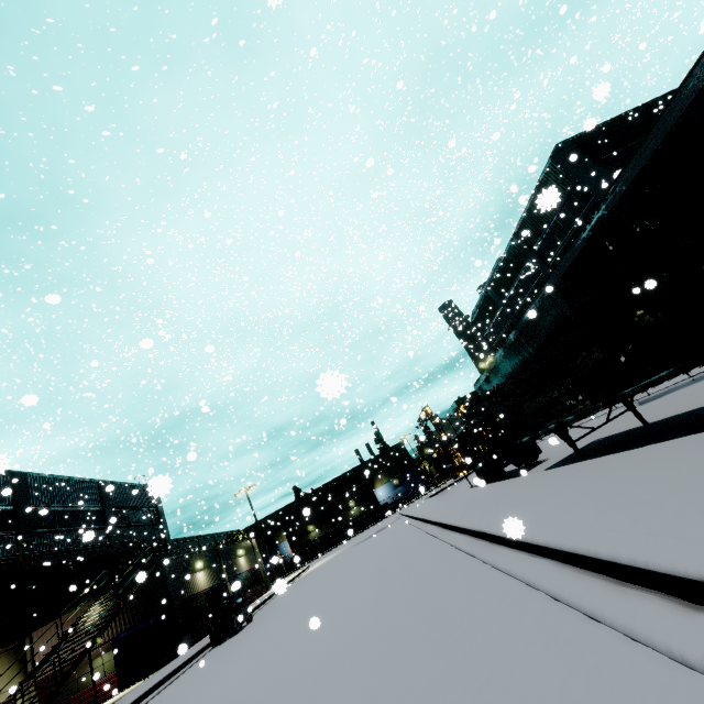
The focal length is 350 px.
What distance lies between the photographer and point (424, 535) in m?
13.0

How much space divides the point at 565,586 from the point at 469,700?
135 cm

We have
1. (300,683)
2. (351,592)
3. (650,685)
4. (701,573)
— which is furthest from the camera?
(351,592)

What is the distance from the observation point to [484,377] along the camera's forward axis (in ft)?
43.9

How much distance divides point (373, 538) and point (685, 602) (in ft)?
90.9

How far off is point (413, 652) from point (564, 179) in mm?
28552

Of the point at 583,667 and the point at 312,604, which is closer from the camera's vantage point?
the point at 583,667

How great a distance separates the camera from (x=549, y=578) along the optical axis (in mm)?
3664

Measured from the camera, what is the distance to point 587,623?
277cm

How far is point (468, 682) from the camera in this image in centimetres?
289

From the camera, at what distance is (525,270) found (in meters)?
31.7

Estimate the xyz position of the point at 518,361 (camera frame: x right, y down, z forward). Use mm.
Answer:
(4978, 279, 10516)

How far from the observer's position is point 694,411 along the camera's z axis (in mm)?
8781

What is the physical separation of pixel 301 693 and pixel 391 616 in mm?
1694

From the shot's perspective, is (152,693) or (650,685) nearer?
(650,685)

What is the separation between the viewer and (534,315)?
283 inches

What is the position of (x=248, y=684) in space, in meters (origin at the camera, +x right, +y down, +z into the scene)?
(-1.97, 6.31, 6.68)

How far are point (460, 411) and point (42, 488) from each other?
2098 inches

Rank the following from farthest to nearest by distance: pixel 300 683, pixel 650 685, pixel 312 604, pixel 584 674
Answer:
pixel 312 604 → pixel 300 683 → pixel 584 674 → pixel 650 685

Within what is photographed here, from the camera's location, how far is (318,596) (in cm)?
1288

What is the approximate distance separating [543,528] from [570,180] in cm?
2650

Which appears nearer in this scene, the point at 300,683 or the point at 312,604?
the point at 300,683

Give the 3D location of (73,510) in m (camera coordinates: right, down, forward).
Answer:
(-21.85, 12.45, 27.58)
